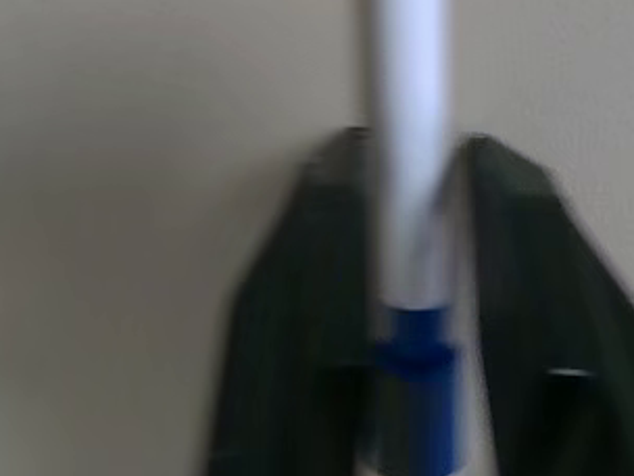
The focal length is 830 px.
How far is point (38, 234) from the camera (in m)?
0.150
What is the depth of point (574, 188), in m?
0.130
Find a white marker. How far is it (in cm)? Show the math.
Pixel: (405, 63)
Edge pixels: (371, 154), (450, 152)
Size in pixels = √((450 − 371)² + (154 − 152)²) = 79 px
True size ≈ 1.2 cm
Distance = focal length × true size / size in pixels = 830 × 1.2 / 79 = 12.6 cm
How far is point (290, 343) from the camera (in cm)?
8.2
